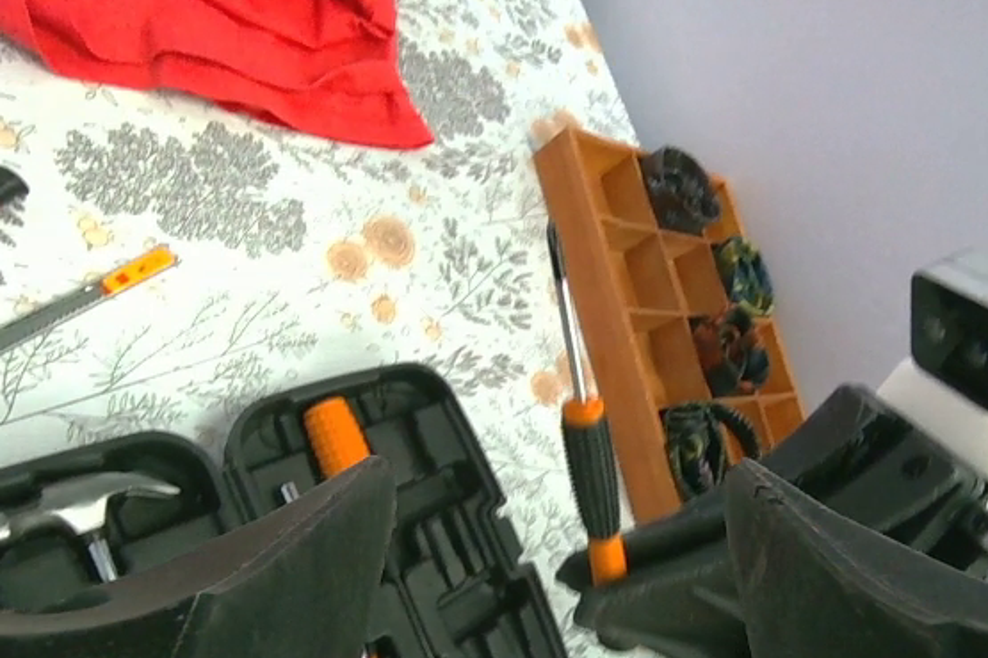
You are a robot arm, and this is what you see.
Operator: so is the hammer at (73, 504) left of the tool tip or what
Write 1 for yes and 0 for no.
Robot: 1
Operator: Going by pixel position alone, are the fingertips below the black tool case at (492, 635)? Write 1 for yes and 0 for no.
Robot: 0
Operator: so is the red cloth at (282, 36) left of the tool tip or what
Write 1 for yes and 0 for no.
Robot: 1
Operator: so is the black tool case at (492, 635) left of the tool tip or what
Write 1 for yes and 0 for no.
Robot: 1
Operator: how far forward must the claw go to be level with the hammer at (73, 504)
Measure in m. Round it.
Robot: 0.07 meters
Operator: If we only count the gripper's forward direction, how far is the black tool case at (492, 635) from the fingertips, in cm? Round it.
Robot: 7 centimeters
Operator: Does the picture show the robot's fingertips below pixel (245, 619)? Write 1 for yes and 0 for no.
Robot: 0
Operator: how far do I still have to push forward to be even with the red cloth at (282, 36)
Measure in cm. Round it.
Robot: 39 centimeters
